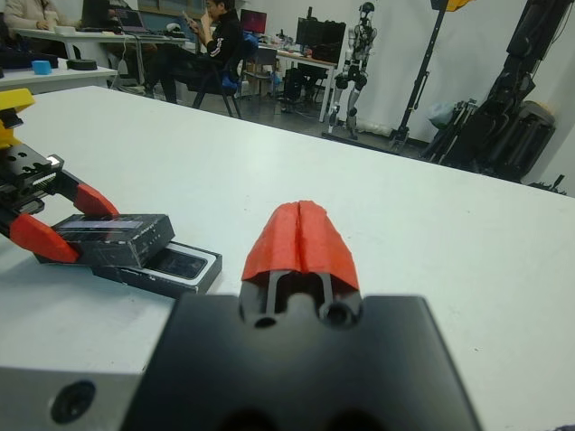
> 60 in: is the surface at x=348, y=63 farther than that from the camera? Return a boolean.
True
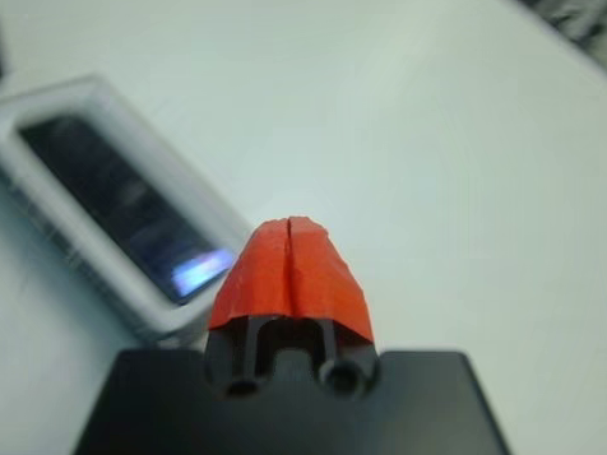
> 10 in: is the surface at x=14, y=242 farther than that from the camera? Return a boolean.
False
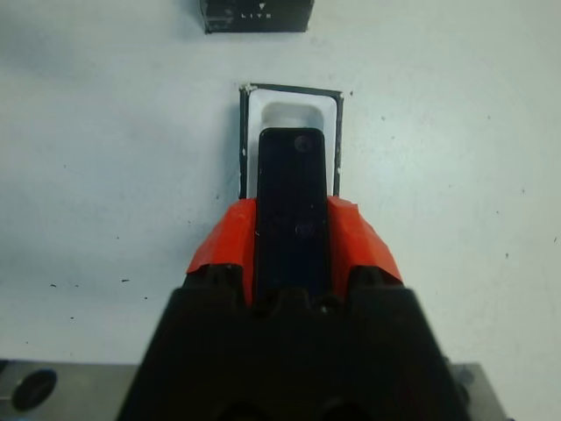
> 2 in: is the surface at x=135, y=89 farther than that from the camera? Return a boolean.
True
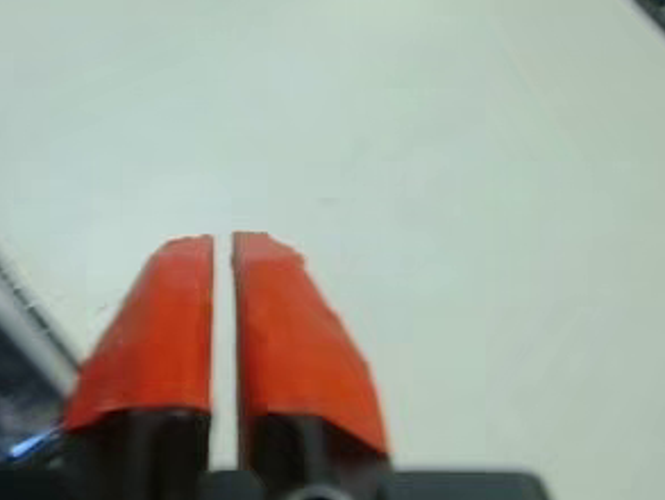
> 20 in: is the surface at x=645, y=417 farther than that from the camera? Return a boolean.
False
